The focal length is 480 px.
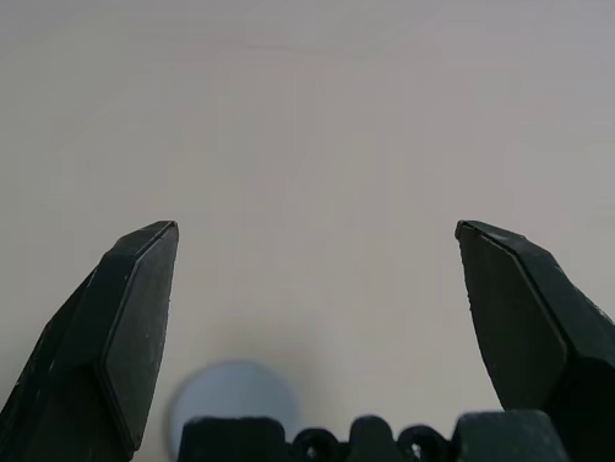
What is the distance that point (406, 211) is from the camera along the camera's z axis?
10.73 inches

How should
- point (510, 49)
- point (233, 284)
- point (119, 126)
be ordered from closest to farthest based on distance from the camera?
point (233, 284) → point (119, 126) → point (510, 49)

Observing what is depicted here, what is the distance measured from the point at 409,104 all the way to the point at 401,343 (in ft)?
0.683

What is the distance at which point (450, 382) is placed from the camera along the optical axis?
199mm

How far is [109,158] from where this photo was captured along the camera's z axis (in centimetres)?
29.6

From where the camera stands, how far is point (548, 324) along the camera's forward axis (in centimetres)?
8.8

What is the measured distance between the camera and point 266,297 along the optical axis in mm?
224

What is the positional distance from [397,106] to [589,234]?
15.5cm

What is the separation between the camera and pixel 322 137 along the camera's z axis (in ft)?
1.057

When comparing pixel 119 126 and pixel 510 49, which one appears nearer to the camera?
pixel 119 126

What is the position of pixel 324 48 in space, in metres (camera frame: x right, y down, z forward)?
(0.014, -0.163, 0.426)

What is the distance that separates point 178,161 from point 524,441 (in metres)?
0.268

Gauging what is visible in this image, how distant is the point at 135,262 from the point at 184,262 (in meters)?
0.139

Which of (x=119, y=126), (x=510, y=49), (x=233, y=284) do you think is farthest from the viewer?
(x=510, y=49)

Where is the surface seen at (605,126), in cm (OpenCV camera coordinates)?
(20.9, -7.3, 34.7)

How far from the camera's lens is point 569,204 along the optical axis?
284mm

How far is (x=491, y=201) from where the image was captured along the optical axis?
28.3 centimetres

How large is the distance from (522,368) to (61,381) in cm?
8.2

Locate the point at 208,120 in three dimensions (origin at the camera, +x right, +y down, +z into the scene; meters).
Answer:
(-0.069, -0.077, 0.332)

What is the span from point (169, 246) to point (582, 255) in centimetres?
22.1

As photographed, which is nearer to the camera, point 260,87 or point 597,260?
point 597,260

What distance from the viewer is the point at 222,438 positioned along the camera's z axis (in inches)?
2.39

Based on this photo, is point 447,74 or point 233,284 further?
point 447,74
